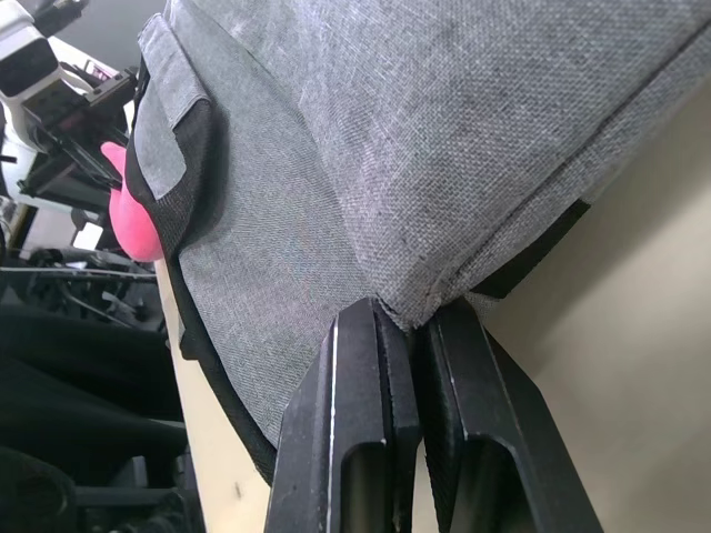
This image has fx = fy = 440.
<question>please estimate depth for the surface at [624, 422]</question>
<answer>89 mm</answer>
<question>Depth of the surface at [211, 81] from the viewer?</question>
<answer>180 mm</answer>
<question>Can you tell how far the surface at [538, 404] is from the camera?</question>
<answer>63 mm</answer>
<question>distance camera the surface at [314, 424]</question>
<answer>61 mm</answer>
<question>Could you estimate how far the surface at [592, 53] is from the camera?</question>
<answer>61 mm</answer>
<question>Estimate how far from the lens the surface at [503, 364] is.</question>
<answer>67 mm</answer>
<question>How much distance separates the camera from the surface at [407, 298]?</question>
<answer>74 mm</answer>
